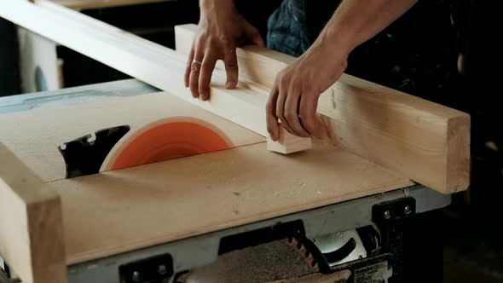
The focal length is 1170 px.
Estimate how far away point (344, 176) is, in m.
1.657
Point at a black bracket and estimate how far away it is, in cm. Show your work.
Pixel: (393, 210)
Edge pixels: (372, 216), (415, 204)
Apparent size = sqrt((415 - 372)**2 + (216 - 204)**2) = 45 px
Physical size ~ 6.2 cm
Distance from the camera = focal length * physical size / apparent size = 1170 * 6.2 / 45 = 161.2 cm
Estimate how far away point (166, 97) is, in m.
2.048
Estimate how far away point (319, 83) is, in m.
1.685
